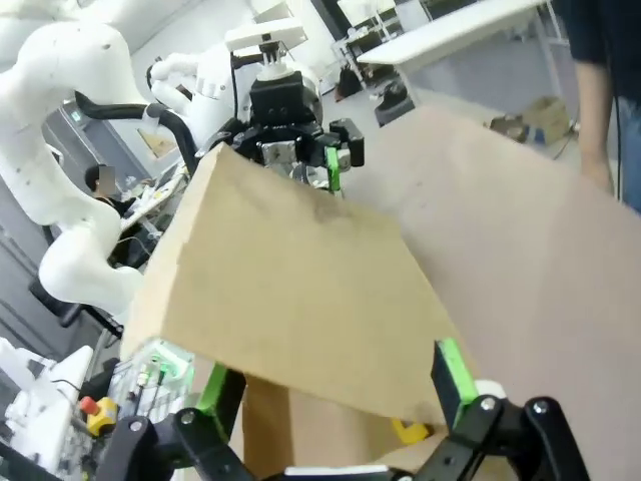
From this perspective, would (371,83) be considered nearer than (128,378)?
No

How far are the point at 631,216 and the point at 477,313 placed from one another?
0.692 feet

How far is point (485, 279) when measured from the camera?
1.161 ft

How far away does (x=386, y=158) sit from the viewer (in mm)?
669

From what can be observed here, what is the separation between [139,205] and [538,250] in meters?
2.385

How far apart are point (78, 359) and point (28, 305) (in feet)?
8.222

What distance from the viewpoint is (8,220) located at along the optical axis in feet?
7.952

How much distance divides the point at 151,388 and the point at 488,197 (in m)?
0.733

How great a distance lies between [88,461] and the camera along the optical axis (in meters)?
0.626

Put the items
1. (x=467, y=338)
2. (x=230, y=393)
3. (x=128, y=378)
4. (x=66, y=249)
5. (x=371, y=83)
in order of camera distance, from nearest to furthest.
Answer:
(x=230, y=393) → (x=467, y=338) → (x=66, y=249) → (x=128, y=378) → (x=371, y=83)

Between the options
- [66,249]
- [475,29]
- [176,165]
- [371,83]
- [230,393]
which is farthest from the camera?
[371,83]

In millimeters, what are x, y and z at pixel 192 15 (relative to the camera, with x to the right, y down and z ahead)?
(-1929, -3489, 4415)

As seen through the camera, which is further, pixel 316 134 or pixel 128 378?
pixel 128 378

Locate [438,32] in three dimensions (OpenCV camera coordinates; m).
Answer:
(0.515, -0.950, 1.345)

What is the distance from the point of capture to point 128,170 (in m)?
4.974

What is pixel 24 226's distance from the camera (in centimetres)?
258.7

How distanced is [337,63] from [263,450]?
5332 mm

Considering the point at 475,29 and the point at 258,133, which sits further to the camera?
the point at 475,29

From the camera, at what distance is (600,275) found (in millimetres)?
273

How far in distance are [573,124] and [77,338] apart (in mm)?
4169

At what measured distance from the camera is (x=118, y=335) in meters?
2.140

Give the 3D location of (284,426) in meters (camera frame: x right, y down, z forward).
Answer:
(-0.036, 0.176, 0.328)

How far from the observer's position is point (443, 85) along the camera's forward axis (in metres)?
3.182
